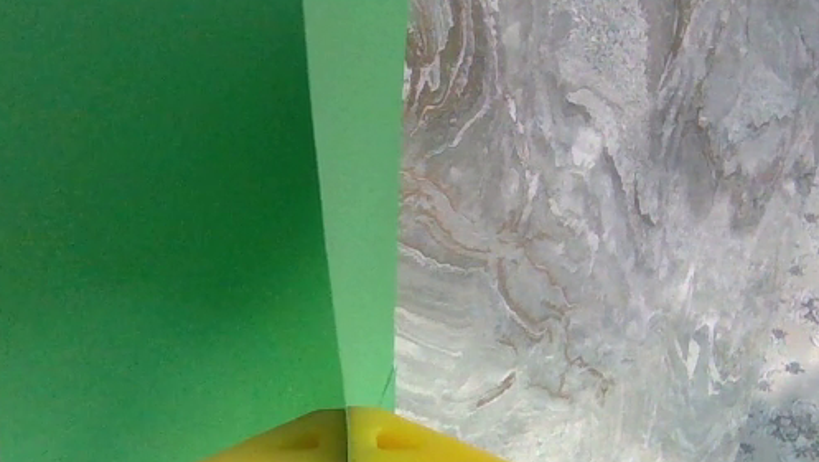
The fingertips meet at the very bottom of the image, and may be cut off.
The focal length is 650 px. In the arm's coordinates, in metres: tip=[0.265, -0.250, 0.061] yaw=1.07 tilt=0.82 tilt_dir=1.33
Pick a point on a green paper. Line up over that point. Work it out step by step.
Green paper: pixel (168, 307)
Where the gripper would land: (199, 358)
Error right in the picture: about -0.005 m
Error up in the picture: about 0.011 m
Picture right, in the arm's axes = (cos(yaw), sin(yaw)) = (cos(1.07), sin(1.07)) = (0.480, 0.877)
Picture up, in the arm's axes = (-sin(yaw), cos(yaw)) = (-0.877, 0.480)
Move = error right * picture right + error up * picture up = -0.005 * (0.480, 0.877) + 0.011 * (-0.877, 0.480) = (-0.012, 0.001) m
Goal = tip + move = (0.265, -0.250) + (-0.012, 0.001) = (0.253, -0.249) m
Length of the move = sqrt((-0.012)^2 + 0.001^2) = 0.012 m
Lined up to begin with (within 0.02 m)? 0.012 < 0.02, so yes
